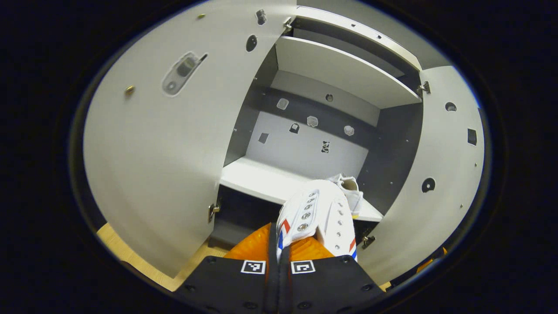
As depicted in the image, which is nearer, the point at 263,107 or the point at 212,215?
the point at 212,215

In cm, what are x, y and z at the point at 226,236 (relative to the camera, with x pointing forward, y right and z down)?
(31.1, -14.2, 24.1)

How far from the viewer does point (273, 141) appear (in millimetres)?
531

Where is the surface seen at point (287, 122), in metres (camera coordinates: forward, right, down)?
(0.505, 0.037, -0.158)

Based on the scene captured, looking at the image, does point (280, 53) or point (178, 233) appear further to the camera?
point (280, 53)

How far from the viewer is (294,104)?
0.483 meters

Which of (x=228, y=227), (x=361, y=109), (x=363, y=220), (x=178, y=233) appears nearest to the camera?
(x=178, y=233)

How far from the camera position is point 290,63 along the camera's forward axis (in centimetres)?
38.1

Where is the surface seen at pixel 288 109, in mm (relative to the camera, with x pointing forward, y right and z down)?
(489, 40, -213)

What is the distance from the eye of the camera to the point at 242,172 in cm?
35.9

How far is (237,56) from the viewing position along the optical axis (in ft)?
0.457

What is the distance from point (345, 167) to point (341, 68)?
43.2 centimetres

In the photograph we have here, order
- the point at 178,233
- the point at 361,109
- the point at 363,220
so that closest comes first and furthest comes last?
1. the point at 178,233
2. the point at 363,220
3. the point at 361,109

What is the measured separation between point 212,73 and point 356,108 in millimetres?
536

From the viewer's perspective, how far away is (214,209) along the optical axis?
11.52 inches

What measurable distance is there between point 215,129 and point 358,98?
54.7 cm

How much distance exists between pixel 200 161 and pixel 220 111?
88 millimetres

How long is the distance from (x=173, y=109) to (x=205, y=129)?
7.3 centimetres

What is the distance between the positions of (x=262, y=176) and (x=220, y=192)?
126 mm

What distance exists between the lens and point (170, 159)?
0.380 feet

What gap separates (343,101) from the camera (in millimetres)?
462

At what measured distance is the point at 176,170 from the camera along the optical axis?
5.15 inches
